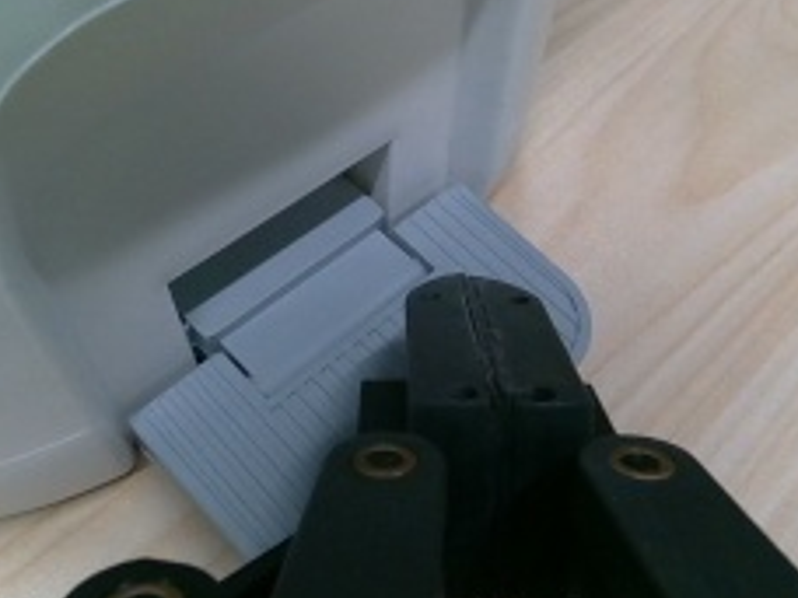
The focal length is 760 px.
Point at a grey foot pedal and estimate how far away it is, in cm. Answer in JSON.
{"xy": [295, 326], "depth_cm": 11.7}
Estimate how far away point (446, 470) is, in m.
0.078
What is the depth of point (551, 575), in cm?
8.0
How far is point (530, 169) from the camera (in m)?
0.159
